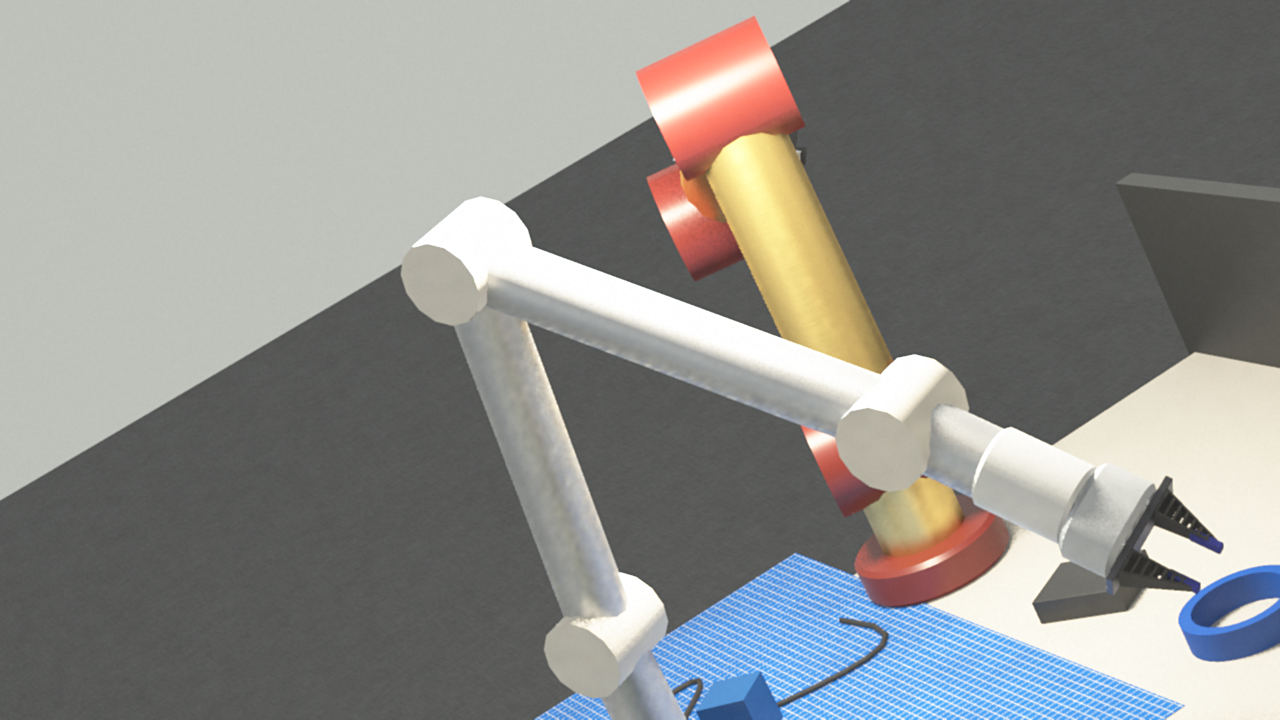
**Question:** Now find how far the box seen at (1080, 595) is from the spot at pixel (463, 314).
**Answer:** The distance separating the spot at pixel (463, 314) and the box seen at (1080, 595) is roughly 0.56 m.

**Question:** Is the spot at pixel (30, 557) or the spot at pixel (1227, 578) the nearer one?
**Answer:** Looking at the spot at pixel (30, 557) and the spot at pixel (1227, 578), the camera sits closer to the spot at pixel (1227, 578).

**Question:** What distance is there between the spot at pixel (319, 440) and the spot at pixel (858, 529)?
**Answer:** The segment joining the spot at pixel (319, 440) and the spot at pixel (858, 529) has a length of 1.82 m.

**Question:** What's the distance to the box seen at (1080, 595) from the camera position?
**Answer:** Along the camera's viewing axis, the box seen at (1080, 595) is 2.65 m out.

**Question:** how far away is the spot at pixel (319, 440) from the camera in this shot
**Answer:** From the lens, the spot at pixel (319, 440) is about 6.30 m away.

